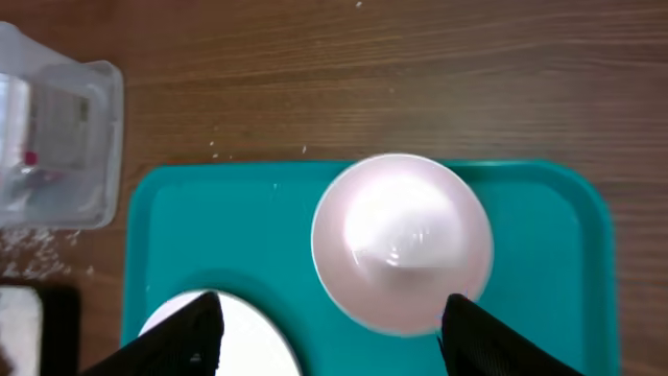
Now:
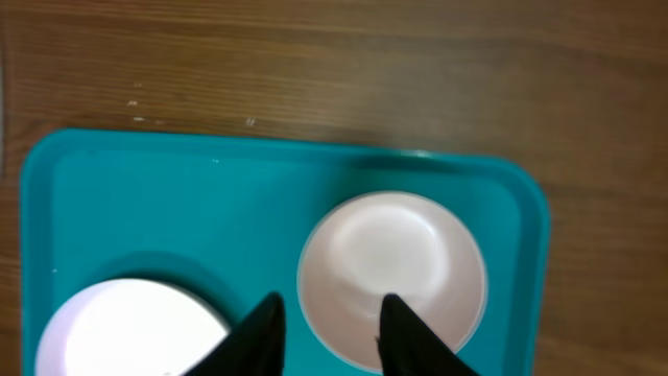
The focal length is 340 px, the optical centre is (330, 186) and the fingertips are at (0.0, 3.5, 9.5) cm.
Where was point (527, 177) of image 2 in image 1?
[572, 173]
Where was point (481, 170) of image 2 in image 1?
[523, 173]
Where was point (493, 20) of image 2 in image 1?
[519, 32]
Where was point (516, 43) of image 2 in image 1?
[546, 49]
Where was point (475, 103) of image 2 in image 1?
[511, 110]
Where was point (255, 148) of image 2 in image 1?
[308, 171]
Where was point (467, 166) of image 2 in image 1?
[507, 170]
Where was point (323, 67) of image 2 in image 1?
[364, 96]
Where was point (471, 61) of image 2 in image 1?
[502, 71]
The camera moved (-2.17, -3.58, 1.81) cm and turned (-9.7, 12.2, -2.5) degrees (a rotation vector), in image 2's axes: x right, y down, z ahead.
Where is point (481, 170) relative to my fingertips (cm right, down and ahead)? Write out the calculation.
In image 1: (523, 173)
Lens distortion: small
Without the rotation = (523, 173) rotated by (9.7, -12.2, 2.5) degrees = (440, 124)
Disparity in y = 124 - 170 = -46 px
Pixels from centre = 124 - 186 = -62 px
Depth = (focal length · move down - pixels from centre · move ahead) / disparity = (340 · (-3.58) - (-62) · 1.81) / (-46) = (-1217.2 - (-112.22)) / (-46) = -1104.98 / (-46) = 24.0 cm
Right of the camera = (x - centre x) · depth / focal length = (481 - 330) · 24.0 / 340 = 10.7 cm
Down from the camera = (y - centre y) · depth / focal length = (170 - 186) · 24.0 / 340 = -1.1 cm
From the fingertips = (right, down, depth) - fingertips = (10.7, -1.1, 24.0) - (0.0, 3.5, 9.5) = (10.7, -4.6, 14.5) cm
If I closed now, would that point be between the fingertips? no
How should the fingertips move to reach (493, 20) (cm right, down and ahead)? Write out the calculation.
In image 1: (519, 32)
Lens distortion: small
Without the rotation = (519, 32) rotated by (9.7, -12.2, 2.5) degrees = (453, -18)
Disparity in x = 453 - 493 = -40 px
Pixels from centre = 453 - 330 = 123 px
Depth = (focal length · move right - pixels from centre · move ahead) / disparity = (340 · (-2.17) - 123 · 1.81) / (-40) = (-737.8 - 222.63) / (-40) = -960.43 / (-40) = 24.0 cm
Right of the camera ≈ 11.6 cm
Down from the camera ≈ -11.9 cm
From the fingertips = (right, down, depth) - fingertips = (11.6, -11.9, 24.0) - (0.0, 3.5, 9.5) = (11.6, -15.4, 14.5) cm
If I closed now, would that point be between the fingertips? no
